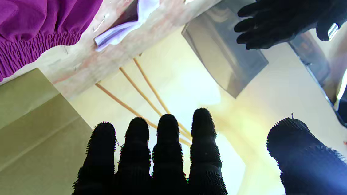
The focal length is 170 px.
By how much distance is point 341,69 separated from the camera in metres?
1.58

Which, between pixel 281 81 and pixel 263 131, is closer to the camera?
pixel 263 131

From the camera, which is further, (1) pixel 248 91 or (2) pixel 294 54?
(2) pixel 294 54

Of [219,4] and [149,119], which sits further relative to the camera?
[219,4]

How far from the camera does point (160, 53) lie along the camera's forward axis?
26.05 inches

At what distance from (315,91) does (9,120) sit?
4.266 feet

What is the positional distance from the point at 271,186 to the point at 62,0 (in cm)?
81.7

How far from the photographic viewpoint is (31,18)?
174mm

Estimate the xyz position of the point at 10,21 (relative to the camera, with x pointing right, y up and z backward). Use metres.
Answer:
(-0.170, 0.080, -0.170)

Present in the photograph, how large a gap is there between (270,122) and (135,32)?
712 millimetres

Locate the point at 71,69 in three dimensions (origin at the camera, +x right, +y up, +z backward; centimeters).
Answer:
(-21.7, 6.0, -35.1)

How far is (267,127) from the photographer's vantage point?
76.9 centimetres

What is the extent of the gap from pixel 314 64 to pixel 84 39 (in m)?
1.79

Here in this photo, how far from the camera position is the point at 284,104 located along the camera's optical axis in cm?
87.6

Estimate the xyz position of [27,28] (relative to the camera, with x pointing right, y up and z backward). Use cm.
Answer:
(-16.0, 7.5, -17.9)

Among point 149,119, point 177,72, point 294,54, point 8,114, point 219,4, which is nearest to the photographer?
point 8,114

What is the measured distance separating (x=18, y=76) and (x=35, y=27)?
0.12m

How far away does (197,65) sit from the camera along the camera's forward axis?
72.4cm

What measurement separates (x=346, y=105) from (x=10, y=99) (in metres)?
4.21

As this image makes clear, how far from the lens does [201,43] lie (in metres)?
0.75

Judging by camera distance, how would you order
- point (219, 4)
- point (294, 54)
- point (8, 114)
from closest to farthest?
point (8, 114)
point (219, 4)
point (294, 54)

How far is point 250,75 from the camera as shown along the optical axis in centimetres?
84.5

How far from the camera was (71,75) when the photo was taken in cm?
36.8
